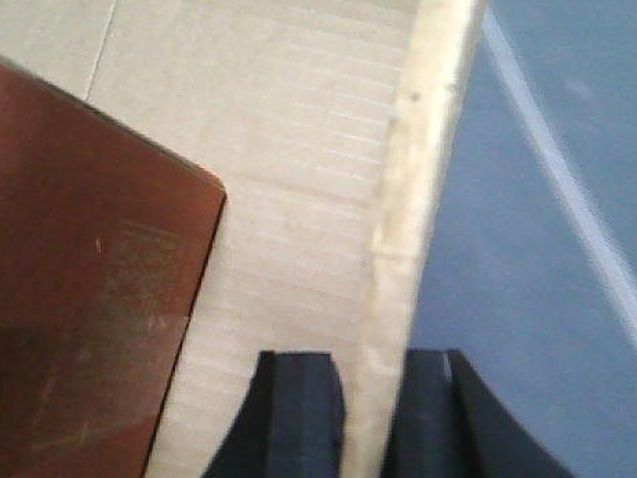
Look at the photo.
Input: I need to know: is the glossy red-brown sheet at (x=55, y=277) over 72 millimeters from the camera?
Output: yes
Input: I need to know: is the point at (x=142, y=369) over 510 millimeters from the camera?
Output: no
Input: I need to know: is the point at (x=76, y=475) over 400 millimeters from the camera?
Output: no
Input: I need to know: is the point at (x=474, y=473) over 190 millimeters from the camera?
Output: no
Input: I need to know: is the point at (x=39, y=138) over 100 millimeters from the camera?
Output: yes
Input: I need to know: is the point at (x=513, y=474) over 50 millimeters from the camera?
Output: yes
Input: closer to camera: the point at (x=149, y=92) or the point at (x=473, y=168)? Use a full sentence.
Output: Of the point at (x=149, y=92) and the point at (x=473, y=168), nearest the camera position is the point at (x=149, y=92).
